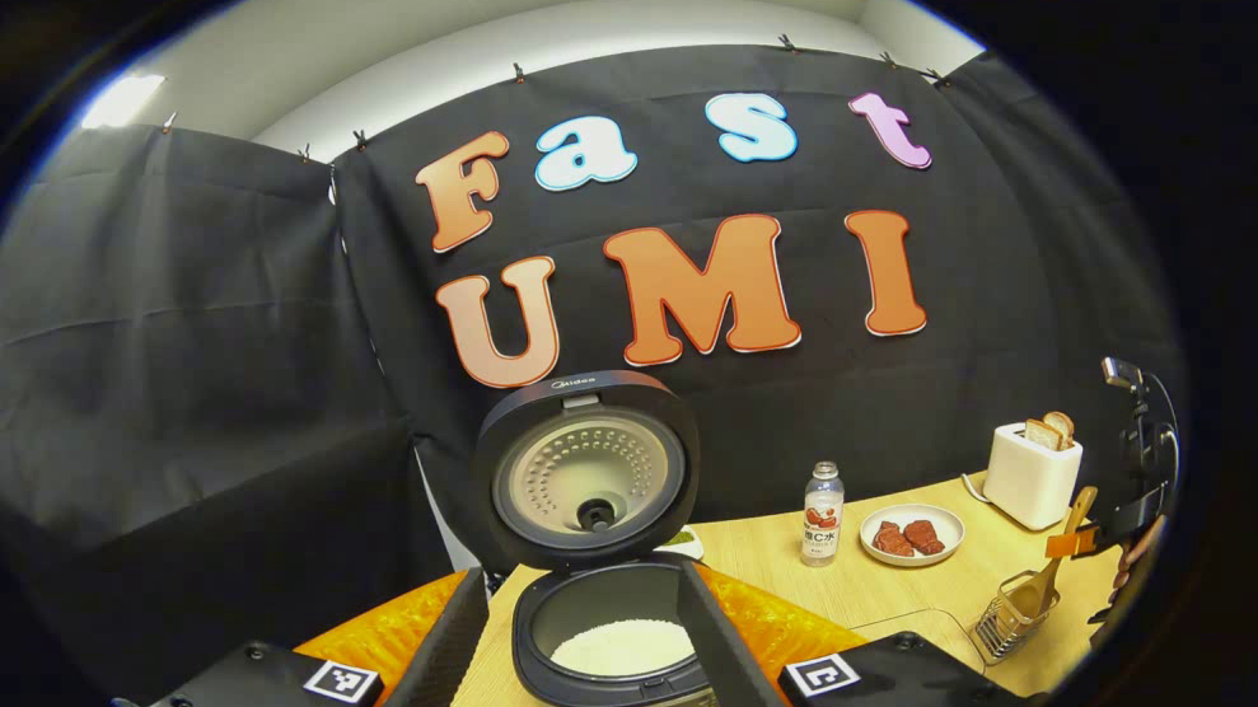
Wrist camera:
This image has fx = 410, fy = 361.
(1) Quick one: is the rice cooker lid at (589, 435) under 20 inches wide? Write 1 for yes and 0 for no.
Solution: 1
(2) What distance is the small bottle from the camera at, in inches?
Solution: 21.3 inches
